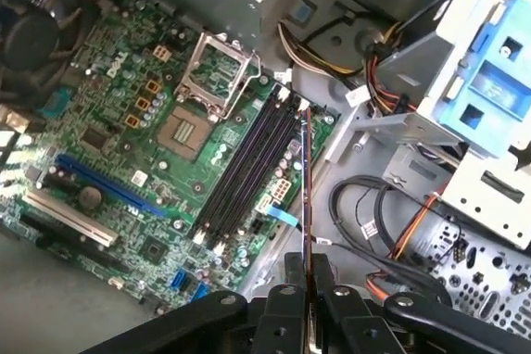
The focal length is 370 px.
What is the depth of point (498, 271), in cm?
27.7
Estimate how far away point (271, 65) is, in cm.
35.2
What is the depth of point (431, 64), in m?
0.247
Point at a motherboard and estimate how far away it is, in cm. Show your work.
Pixel: (154, 168)
Edges: (97, 276), (227, 41)
Span in pixels = √((227 − 97)² + (276 − 41)²) = 269 px
Actual span ≈ 24.6 cm
Distance = focal length × actual span ÷ span in pixels = 370 × 24.6 ÷ 269 = 33.8 cm
